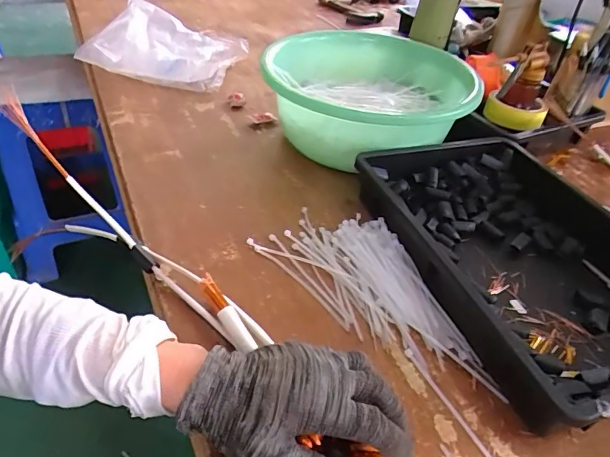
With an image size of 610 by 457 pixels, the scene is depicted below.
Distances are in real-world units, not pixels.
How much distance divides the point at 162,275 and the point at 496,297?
349 mm

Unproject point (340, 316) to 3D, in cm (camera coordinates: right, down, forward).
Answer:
(3.5, 8.7, 44.3)

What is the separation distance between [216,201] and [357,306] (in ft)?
0.753

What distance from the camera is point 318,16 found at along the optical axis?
1230 millimetres

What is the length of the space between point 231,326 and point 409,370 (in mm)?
168

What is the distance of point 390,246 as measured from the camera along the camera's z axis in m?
0.499

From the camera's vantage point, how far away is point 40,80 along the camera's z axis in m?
1.191

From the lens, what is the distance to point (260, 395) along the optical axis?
0.914 ft

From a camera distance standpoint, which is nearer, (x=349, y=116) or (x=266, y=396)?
(x=266, y=396)

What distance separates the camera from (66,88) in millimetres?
1175

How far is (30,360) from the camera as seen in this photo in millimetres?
299

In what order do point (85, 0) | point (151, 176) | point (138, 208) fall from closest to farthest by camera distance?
point (138, 208) → point (151, 176) → point (85, 0)

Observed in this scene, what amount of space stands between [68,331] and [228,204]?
285 mm

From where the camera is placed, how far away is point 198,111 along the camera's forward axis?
74.9cm

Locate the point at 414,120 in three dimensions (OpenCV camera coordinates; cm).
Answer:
(13.1, -12.9, 53.6)

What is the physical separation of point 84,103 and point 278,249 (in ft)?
2.949

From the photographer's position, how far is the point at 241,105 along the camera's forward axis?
767 mm

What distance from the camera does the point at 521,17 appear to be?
3.214ft

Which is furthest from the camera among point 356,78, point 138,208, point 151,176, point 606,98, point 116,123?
point 606,98

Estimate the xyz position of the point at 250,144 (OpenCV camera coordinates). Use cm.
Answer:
(-8.1, -12.5, 67.2)

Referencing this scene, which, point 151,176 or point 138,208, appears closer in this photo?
point 138,208

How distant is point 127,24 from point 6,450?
0.991 m

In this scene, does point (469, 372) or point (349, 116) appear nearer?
point (469, 372)
